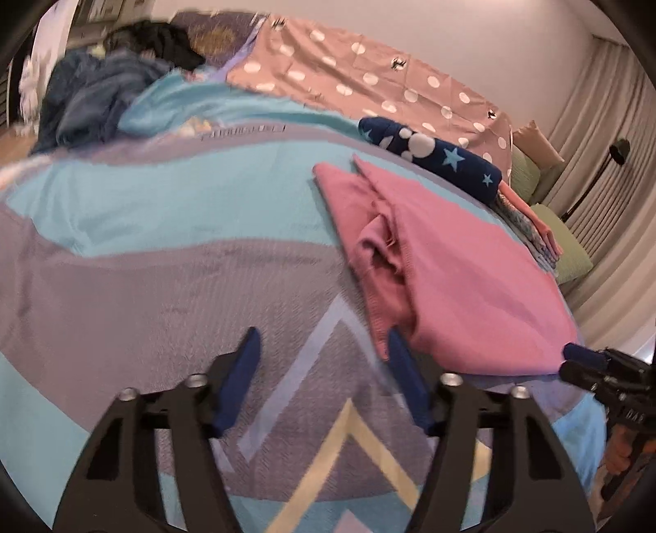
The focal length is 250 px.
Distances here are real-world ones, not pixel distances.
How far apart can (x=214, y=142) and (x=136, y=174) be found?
156 millimetres

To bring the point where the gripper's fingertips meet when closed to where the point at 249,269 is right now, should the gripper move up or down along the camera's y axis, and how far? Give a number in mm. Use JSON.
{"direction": "up", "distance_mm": 33}

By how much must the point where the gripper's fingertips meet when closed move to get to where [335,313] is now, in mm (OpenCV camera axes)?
(6, -6, 19)

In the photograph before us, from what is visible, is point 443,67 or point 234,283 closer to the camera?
point 234,283

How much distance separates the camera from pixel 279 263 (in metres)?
0.17

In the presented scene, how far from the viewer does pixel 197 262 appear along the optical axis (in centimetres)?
17.5

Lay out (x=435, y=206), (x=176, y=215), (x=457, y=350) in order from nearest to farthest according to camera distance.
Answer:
(x=457, y=350), (x=176, y=215), (x=435, y=206)

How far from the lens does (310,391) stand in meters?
0.11

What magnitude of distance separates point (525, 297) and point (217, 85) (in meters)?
0.85

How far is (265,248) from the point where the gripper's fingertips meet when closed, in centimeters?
8.3

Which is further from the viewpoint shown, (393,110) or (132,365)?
(393,110)

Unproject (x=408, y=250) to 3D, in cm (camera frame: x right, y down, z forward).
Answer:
(6.2, -1.2, 18.0)

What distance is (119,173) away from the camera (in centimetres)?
32.5

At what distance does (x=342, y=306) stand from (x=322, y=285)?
0.066 ft

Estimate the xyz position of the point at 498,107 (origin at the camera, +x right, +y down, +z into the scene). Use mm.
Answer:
(1045, -959, 1018)

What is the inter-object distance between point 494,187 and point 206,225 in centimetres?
58.1

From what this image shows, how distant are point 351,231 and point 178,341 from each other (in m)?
0.15

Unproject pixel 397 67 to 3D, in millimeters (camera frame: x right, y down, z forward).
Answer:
(347, -947, 890)

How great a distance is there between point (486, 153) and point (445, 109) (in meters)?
0.32

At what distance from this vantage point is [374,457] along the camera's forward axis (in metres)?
0.09

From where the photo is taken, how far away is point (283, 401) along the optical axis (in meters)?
0.11

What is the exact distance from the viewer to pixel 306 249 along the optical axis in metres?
0.19

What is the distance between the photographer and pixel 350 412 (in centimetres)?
11.0

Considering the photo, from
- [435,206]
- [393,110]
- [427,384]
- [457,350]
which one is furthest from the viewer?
[393,110]

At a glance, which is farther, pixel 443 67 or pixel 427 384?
pixel 443 67

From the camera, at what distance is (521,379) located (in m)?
0.16

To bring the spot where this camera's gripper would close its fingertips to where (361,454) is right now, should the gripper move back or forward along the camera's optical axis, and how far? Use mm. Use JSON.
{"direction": "back", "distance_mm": 36}
